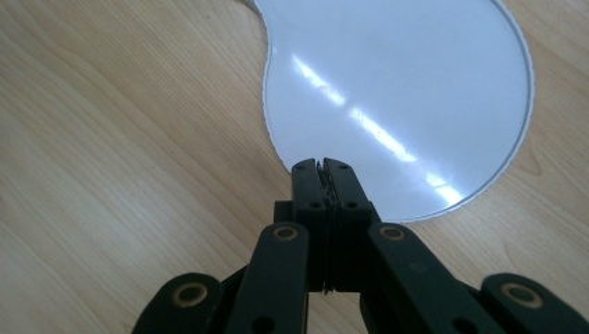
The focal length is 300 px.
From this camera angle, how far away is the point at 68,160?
231 mm

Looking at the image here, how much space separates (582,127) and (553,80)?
1.40 inches

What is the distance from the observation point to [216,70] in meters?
0.22

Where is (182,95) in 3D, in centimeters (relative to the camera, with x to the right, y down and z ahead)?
(-8.2, -5.2, 22.1)

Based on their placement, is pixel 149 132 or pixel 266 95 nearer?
pixel 266 95

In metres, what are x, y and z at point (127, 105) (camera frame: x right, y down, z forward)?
(-0.125, -0.046, 0.225)

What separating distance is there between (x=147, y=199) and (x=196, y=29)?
13.0 centimetres

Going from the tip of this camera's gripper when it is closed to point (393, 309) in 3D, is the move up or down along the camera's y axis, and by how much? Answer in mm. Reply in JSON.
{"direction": "down", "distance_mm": 20}

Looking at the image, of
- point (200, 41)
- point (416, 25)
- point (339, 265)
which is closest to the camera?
point (339, 265)

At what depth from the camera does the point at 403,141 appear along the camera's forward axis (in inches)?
7.68

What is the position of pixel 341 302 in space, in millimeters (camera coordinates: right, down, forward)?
(33, 95, 210)

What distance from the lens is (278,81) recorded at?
203mm

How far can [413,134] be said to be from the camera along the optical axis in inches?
7.66

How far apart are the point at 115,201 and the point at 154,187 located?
0.03m

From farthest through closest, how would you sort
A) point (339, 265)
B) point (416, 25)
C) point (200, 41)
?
point (200, 41), point (416, 25), point (339, 265)

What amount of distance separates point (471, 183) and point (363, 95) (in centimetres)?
8.9

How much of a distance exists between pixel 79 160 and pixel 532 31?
333 mm

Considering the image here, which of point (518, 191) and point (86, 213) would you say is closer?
point (518, 191)

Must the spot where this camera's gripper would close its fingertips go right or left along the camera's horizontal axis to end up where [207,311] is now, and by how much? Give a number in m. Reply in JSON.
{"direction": "left", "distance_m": 0.023}

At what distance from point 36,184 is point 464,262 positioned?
0.32 metres

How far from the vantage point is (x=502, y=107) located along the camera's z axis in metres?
0.19

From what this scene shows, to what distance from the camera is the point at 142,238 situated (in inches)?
8.88

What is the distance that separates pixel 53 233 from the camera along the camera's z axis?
0.766 ft

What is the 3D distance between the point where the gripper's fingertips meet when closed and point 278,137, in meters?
0.10

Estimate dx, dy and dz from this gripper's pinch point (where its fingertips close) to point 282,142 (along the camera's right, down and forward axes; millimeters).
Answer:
(-16, -22, 89)

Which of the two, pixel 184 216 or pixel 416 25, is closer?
pixel 416 25

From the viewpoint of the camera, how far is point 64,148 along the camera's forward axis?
0.23m
